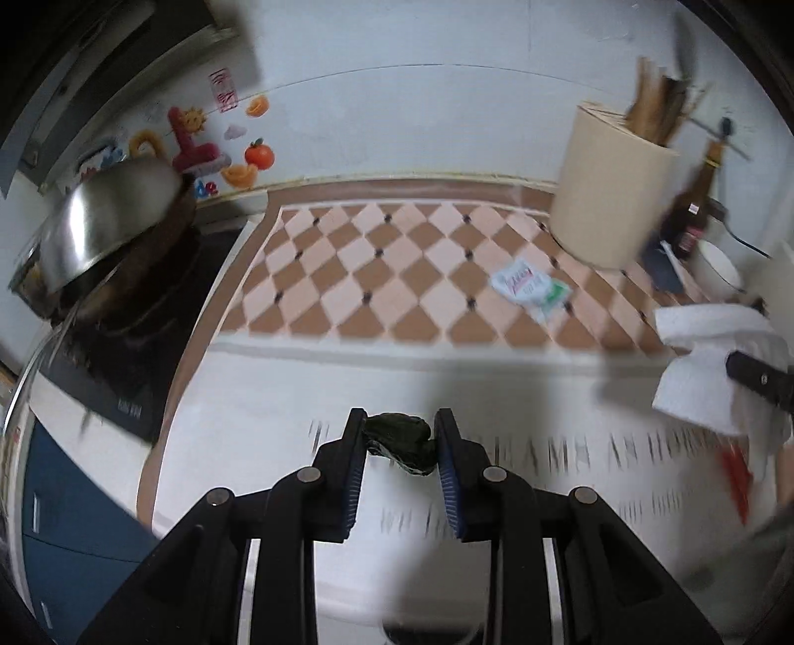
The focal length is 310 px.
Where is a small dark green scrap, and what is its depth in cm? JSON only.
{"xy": [400, 440], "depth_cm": 11.3}
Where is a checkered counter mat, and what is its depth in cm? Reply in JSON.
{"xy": [397, 278], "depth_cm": 37.5}
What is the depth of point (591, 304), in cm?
32.7
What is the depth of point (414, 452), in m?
0.111
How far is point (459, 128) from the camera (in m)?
0.391
